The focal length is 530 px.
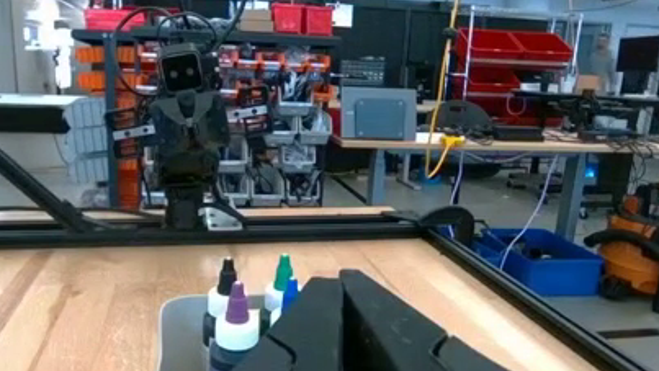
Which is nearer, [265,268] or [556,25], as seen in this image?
[265,268]

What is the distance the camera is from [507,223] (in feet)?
11.61

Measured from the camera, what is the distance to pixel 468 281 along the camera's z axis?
67.5cm

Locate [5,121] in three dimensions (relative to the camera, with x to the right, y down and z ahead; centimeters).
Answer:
(-187.0, -36.8, 290.9)

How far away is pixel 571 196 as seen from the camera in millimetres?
3106

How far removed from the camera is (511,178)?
16.188 feet

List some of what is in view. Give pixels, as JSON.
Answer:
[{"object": "bottles", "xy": [236, 311]}]

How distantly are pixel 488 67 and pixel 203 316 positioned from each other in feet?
16.14

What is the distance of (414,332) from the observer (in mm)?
76

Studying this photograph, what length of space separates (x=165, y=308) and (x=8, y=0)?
17.499 feet

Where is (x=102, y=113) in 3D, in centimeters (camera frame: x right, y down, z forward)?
(-112.6, -35.5, 254.1)

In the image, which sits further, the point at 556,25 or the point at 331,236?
the point at 556,25

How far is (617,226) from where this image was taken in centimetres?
276.9

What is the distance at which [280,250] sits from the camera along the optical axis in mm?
740

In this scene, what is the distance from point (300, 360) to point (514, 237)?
3164 millimetres

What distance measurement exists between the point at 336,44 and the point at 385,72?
2741mm

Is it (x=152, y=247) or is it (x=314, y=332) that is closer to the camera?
(x=314, y=332)

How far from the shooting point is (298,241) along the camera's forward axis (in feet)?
2.56
